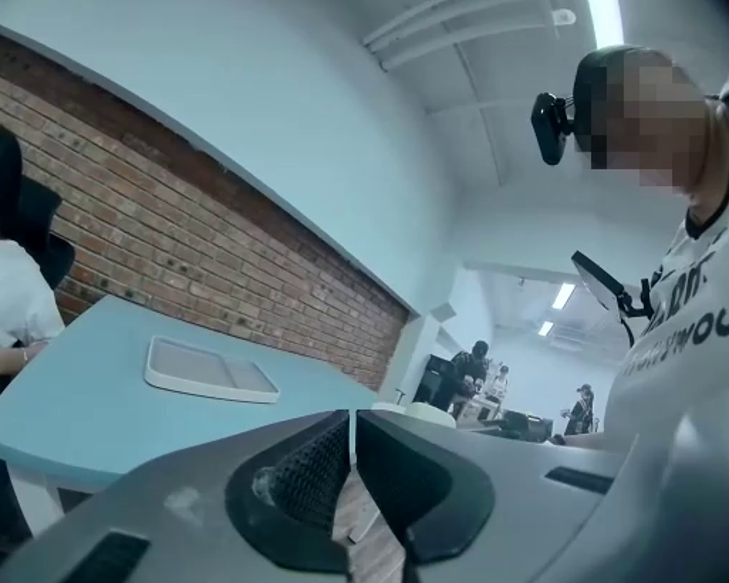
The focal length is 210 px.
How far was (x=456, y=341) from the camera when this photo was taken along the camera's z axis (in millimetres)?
3099

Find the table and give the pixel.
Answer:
(76, 400)

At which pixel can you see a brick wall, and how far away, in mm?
(174,248), 688 mm

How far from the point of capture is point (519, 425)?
24.2 cm

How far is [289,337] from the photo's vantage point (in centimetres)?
118.0

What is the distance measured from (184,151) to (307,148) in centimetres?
56.9

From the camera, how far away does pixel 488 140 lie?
177.8 centimetres

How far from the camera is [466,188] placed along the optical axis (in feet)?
8.11

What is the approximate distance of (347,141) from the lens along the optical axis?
112.7 centimetres

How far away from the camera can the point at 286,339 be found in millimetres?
1167

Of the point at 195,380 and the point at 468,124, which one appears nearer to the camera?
the point at 195,380

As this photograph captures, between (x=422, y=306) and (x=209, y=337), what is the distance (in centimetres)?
184.8

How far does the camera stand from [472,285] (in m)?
3.30

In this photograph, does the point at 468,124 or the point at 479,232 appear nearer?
the point at 468,124

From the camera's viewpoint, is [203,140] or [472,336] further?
[472,336]

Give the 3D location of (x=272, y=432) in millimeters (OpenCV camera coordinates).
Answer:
(-37, 57, 71)

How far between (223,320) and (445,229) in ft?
7.32

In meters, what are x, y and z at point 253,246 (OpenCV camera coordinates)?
(-0.535, -0.225, 0.960)

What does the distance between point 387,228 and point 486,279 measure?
3.22 metres

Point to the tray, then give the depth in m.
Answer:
(212, 370), 0.442 m
